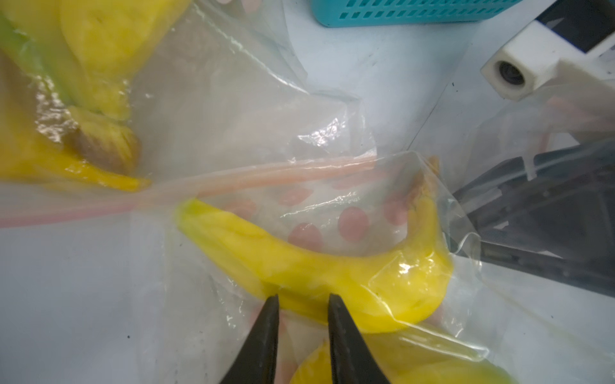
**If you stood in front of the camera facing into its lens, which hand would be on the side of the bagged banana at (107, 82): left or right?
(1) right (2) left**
(1) right

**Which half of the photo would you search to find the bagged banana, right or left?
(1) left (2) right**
(1) left

